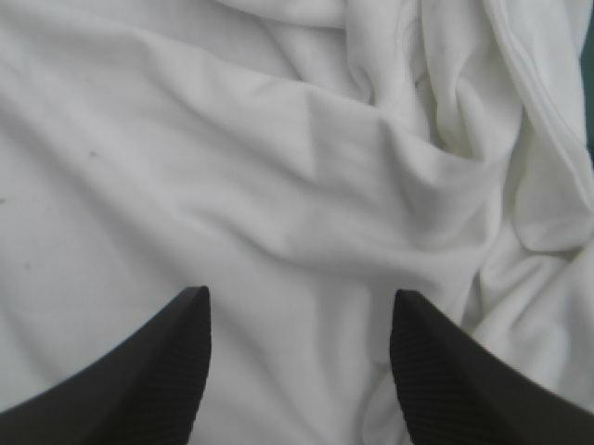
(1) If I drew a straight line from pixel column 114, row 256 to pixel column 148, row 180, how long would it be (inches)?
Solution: 1.4
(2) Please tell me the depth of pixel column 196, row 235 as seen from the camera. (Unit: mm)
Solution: 180
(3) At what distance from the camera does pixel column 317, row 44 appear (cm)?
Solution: 17.3
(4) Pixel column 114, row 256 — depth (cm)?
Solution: 18.4
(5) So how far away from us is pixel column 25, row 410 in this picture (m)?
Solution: 0.066
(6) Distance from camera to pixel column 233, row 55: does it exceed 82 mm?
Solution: yep
